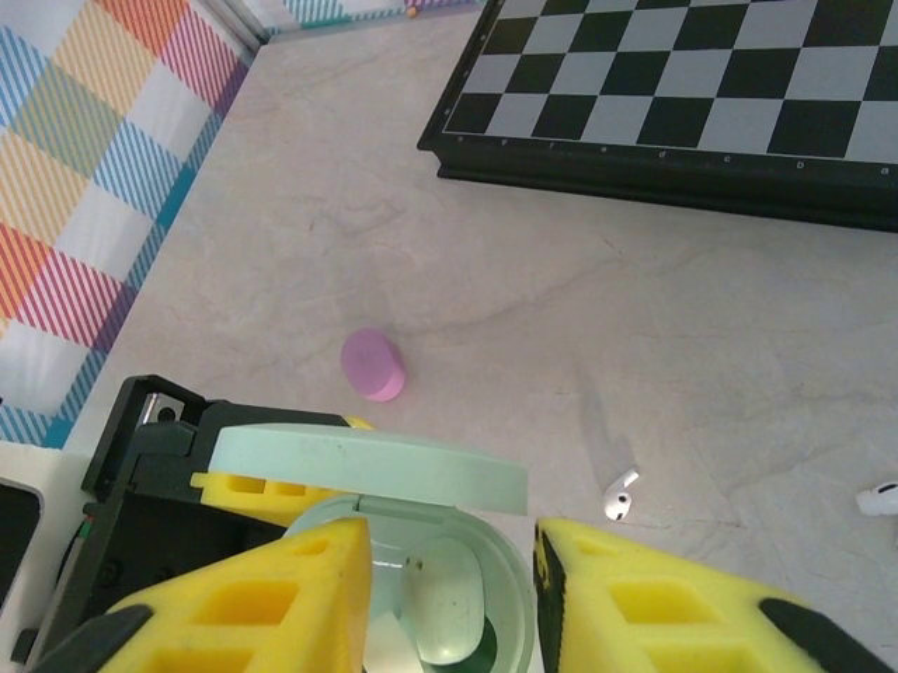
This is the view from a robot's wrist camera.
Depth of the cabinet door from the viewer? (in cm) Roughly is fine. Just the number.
cabinet door not visible
Point to a pink disc, then give the depth in cm.
column 373, row 365, 42 cm
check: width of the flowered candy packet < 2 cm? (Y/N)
no flowered candy packet in view
